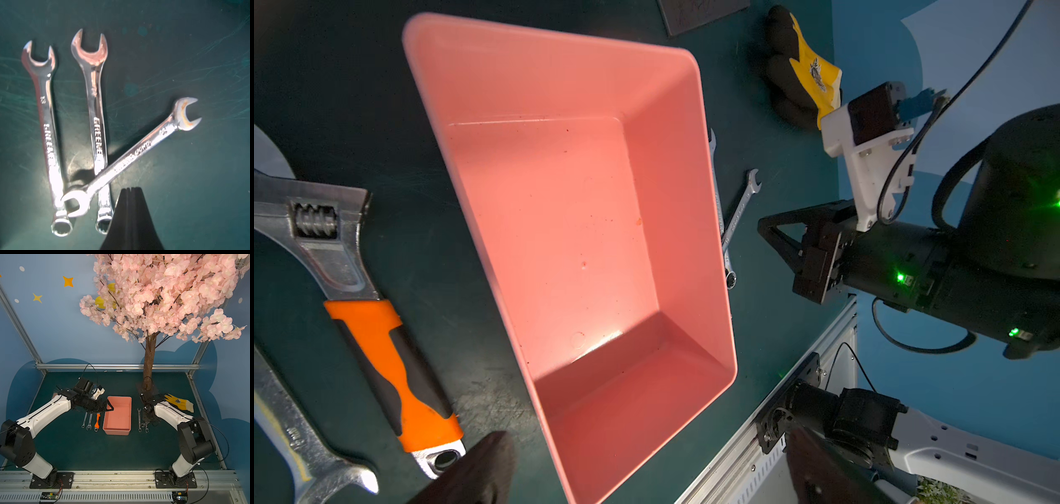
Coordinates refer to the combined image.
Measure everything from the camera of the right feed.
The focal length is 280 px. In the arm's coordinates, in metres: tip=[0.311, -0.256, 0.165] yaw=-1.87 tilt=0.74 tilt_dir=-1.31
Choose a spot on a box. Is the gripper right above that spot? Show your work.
Box: pixel (558, 219)
Spot straight below the gripper: (530, 318)
Error right in the image ≈ 0.023 m
Error up in the image ≈ 0.070 m
Image right, in the arm's axes = (cos(yaw), sin(yaw)) = (cos(-1.87), sin(-1.87)) = (-0.295, -0.956)
Image up, in the arm's axes = (-sin(yaw), cos(yaw)) = (0.956, -0.295)
Move = error right × image right + error up × image up = 0.023 × (-0.295, -0.956) + 0.070 × (0.956, -0.295) = (0.060, -0.043) m
Goal = tip + move = (0.311, -0.256) + (0.060, -0.043) = (0.371, -0.299) m
Distance to move = √(0.060² + (-0.043)²) = 0.074 m
Lined up (within 0.02 m)? 0.074 ≥ 0.02, so no
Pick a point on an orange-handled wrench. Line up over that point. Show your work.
Orange-handled wrench: pixel (389, 366)
Spot straight below the gripper: (530, 318)
Error right in the image ≈ -0.079 m
Error up in the image ≈ -0.010 m
Image right, in the arm's axes = (cos(yaw), sin(yaw)) = (cos(-1.87), sin(-1.87)) = (-0.295, -0.956)
Image up, in the arm's axes = (-sin(yaw), cos(yaw)) = (0.956, -0.295)
Move = error right × image right + error up × image up = -0.079 × (-0.295, -0.956) + (-0.010) × (0.956, -0.295) = (0.014, 0.078) m
Goal = tip + move = (0.311, -0.256) + (0.014, 0.078) = (0.325, -0.178) m
Distance to move = √(0.014² + 0.078²) = 0.079 m
Lined up before the move (within 0.02 m)? 0.079 ≥ 0.02, so no
